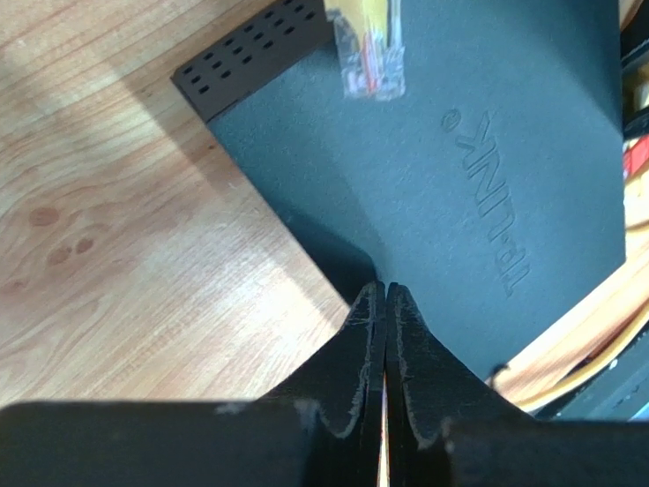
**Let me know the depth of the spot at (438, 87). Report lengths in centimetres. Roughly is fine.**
12

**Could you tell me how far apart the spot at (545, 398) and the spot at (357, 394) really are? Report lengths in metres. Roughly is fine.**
0.28

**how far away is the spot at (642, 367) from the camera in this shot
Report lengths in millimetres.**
382

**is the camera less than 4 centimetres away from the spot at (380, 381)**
No.

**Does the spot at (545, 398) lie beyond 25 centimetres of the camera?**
Yes.

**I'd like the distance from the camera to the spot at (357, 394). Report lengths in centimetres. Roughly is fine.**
8

